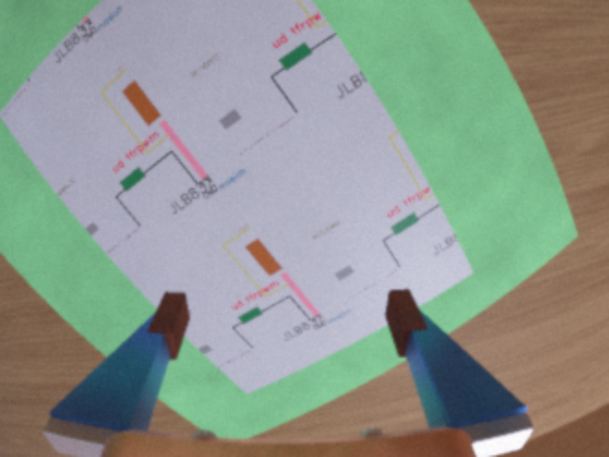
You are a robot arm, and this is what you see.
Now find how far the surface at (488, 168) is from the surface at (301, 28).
15.0 cm
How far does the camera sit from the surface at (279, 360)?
29.6 cm
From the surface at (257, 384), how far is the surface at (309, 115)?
22.1 cm
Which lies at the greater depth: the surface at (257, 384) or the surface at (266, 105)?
The surface at (257, 384)
